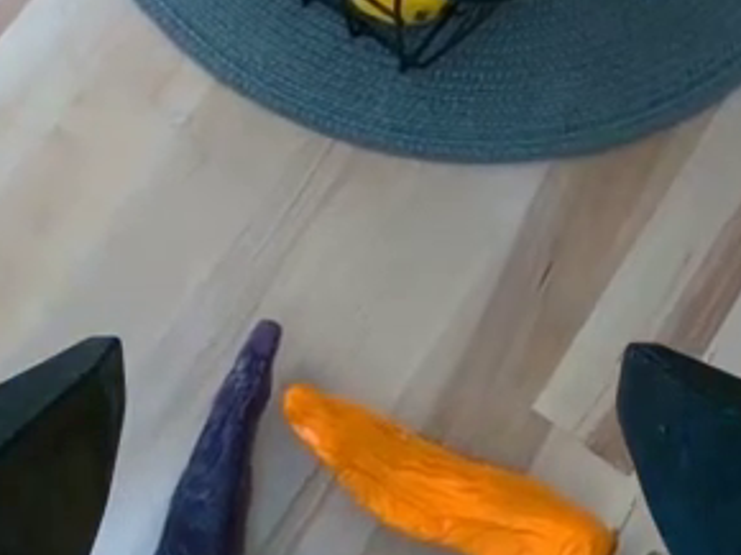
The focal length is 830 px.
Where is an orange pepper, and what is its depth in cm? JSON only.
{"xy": [450, 500], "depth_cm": 28.5}
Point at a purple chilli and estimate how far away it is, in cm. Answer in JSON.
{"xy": [208, 538], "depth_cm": 28.6}
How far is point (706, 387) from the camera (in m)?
0.090
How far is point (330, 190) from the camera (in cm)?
33.1
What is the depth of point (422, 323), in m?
0.320
